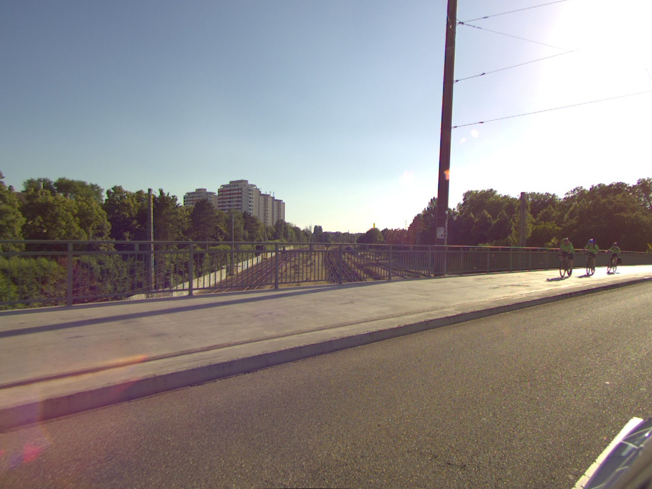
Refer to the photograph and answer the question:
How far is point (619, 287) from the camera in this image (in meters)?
15.2

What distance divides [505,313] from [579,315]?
147 cm

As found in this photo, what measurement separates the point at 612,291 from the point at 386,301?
945 cm

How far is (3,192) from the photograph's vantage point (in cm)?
4278

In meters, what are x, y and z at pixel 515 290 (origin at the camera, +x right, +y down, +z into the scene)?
(5.30, 1.25, 11.62)

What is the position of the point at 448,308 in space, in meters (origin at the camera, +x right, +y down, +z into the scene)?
(2.46, 1.23, 8.29)

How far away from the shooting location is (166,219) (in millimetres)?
57743

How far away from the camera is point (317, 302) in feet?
27.9

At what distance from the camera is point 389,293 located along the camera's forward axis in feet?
32.7

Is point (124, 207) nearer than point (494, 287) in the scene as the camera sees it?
No

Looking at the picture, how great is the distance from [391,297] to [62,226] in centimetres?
5694

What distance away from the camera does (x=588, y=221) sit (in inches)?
2674

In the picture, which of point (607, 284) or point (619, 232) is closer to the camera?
point (607, 284)

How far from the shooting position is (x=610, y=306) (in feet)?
33.7

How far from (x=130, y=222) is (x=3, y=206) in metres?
28.4

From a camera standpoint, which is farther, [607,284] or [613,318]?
[607,284]

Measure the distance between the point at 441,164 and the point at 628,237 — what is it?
195ft

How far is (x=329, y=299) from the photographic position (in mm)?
8772

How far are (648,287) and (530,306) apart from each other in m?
8.72

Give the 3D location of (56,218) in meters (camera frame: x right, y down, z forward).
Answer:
(-35.49, -3.24, 51.63)

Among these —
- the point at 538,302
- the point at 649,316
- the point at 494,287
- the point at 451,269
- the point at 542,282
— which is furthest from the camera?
the point at 451,269

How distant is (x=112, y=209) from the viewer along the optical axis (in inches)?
2721

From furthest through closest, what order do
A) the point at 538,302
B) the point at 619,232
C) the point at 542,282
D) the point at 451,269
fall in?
the point at 619,232, the point at 451,269, the point at 542,282, the point at 538,302
